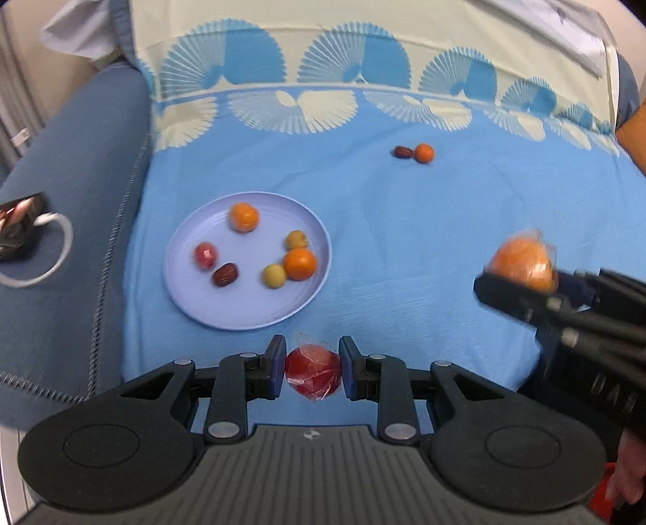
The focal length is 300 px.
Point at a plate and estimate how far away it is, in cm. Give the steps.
Pixel: (245, 305)
Endpoints: (165, 281), (329, 240)
Apparent size = √((329 - 165)² + (281 - 240)²) = 169 px
True size ≈ 20.0 cm
Depth = focal length · true size / apparent size = 300 · 20.0 / 169 = 35.5 cm
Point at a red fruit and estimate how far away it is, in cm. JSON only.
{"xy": [313, 369], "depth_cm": 12.9}
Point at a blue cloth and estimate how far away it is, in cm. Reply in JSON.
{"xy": [61, 339], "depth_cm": 19.5}
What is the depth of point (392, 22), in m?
0.493
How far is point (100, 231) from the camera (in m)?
0.297
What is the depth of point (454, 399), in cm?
7.0
